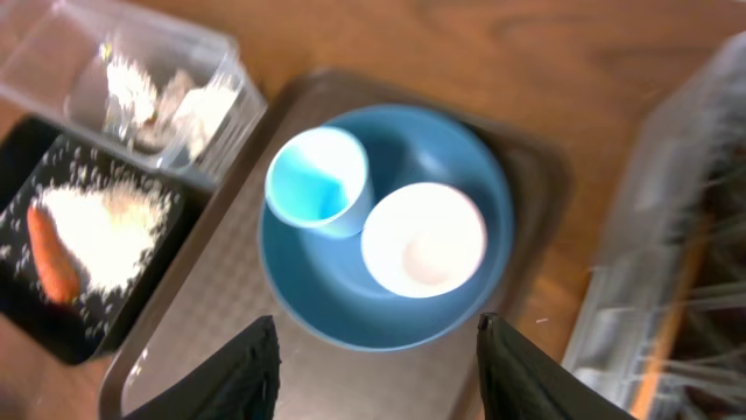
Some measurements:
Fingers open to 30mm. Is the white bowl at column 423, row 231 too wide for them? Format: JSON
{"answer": true}
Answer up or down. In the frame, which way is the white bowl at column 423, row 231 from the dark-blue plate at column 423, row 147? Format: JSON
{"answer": "down"}
